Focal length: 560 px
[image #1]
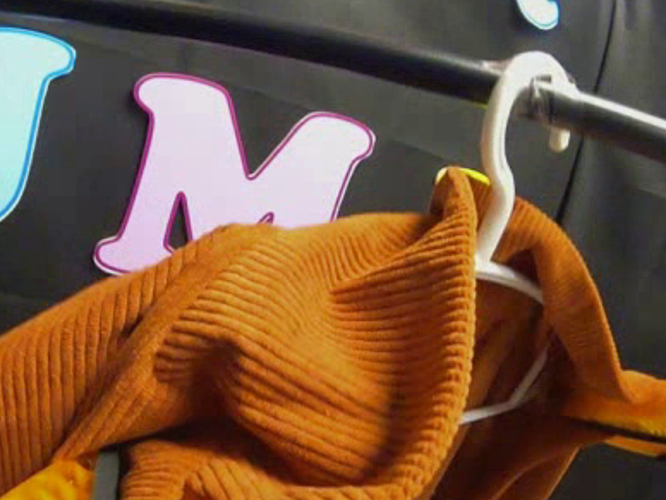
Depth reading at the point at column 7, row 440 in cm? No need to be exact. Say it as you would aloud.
eleven centimetres
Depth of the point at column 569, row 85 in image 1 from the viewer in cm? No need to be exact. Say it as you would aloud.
twenty centimetres
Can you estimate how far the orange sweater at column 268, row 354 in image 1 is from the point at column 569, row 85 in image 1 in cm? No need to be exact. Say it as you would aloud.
seventeen centimetres
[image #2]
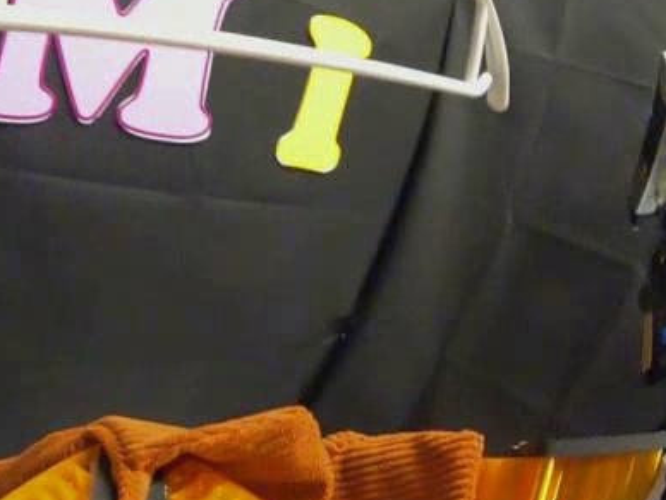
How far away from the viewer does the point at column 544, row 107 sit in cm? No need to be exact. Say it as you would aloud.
one hundred eight centimetres
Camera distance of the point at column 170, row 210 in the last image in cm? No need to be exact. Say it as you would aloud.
seventy-eight centimetres
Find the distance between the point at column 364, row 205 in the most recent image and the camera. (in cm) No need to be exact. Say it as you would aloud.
one hundred twelve centimetres
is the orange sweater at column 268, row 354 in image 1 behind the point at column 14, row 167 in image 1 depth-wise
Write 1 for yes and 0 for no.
0
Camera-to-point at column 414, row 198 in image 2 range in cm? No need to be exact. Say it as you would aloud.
one hundred eighteen centimetres
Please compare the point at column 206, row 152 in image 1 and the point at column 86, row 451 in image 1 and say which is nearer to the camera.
the point at column 86, row 451 in image 1
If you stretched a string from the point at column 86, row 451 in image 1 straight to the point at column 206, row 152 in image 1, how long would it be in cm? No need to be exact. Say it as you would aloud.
fifty-nine centimetres
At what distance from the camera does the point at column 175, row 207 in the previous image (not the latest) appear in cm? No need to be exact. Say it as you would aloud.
sixty-seven centimetres
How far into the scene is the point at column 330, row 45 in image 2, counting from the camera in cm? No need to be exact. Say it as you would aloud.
eighty-eight centimetres
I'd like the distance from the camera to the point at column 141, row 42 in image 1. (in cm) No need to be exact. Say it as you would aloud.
fifty-eight centimetres
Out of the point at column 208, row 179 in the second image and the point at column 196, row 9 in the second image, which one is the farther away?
the point at column 208, row 179 in the second image
